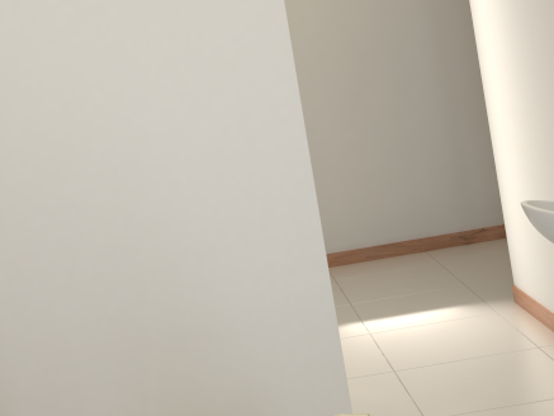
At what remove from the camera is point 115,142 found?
4369 millimetres

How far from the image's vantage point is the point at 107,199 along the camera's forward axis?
14.4 ft

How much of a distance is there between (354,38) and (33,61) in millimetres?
3879

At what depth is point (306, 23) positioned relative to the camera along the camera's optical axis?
7779 mm

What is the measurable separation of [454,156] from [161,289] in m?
3.98

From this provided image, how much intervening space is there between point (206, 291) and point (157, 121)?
2.29 ft

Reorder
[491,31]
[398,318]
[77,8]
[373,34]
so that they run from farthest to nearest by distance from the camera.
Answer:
[373,34] → [398,318] → [491,31] → [77,8]

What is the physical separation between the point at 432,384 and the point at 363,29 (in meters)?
3.25

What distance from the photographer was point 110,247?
443 cm

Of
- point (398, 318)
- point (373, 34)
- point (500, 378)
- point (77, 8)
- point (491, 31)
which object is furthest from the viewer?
point (373, 34)

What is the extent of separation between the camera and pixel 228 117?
439 centimetres

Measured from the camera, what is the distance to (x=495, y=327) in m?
6.01

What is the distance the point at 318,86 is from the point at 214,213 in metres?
3.56

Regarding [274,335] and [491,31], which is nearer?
[274,335]

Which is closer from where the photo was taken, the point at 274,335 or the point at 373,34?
the point at 274,335

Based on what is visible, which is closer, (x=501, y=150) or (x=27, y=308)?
(x=27, y=308)

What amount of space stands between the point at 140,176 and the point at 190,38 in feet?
1.90

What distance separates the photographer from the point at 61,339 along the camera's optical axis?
14.6 feet

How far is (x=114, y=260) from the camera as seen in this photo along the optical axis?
443 cm

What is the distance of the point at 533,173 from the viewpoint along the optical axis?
564 cm

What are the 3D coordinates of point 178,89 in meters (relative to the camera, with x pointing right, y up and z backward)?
(-0.39, 0.46, -4.36)

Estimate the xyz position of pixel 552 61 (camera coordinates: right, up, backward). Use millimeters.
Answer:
(1202, 646, -5013)

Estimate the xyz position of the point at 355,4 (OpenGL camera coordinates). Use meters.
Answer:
(0.55, 1.41, -7.79)
